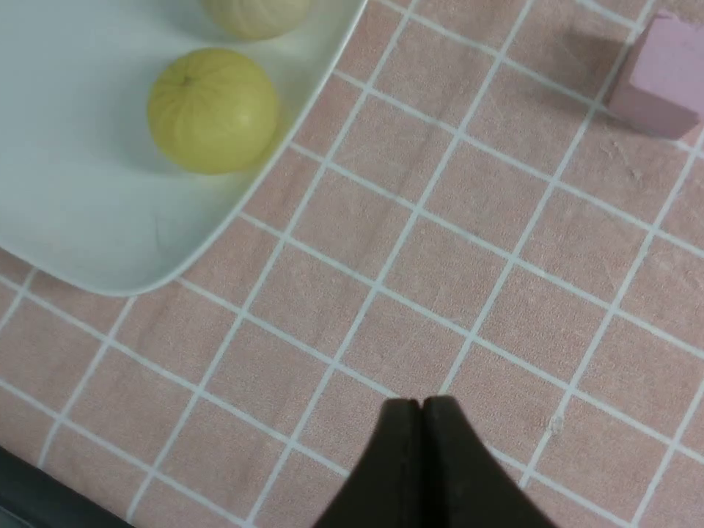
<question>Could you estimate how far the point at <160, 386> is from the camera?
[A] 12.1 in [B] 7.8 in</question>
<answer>A</answer>
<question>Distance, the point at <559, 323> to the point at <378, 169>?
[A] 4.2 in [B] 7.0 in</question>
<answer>A</answer>
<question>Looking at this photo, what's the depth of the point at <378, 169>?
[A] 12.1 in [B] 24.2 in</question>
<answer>A</answer>
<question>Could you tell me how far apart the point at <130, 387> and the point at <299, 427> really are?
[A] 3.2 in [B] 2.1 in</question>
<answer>A</answer>
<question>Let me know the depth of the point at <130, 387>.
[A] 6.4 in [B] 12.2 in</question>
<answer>B</answer>
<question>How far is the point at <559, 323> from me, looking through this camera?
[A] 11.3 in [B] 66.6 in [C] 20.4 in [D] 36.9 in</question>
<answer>A</answer>
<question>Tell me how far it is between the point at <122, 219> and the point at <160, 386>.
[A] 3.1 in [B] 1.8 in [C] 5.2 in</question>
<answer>A</answer>
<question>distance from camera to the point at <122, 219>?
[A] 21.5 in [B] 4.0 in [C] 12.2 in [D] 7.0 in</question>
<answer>C</answer>
